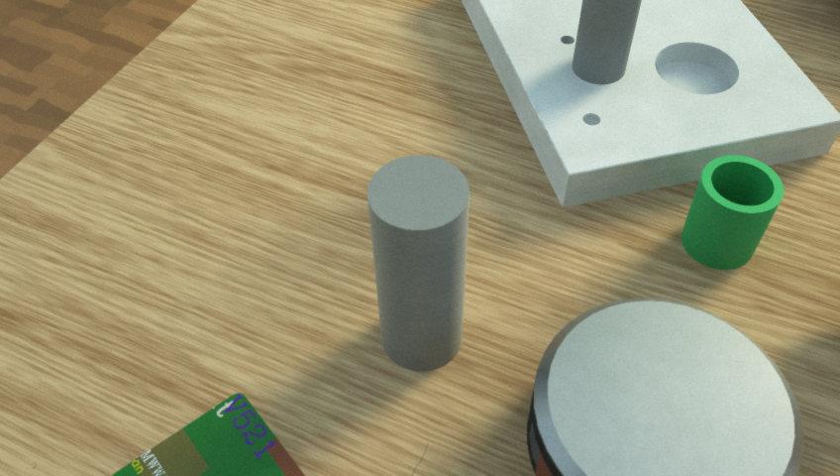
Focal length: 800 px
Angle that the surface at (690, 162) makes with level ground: 90 deg
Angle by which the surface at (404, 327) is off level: 90 deg
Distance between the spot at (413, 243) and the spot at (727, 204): 0.14 metres
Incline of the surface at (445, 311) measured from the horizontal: 90 deg
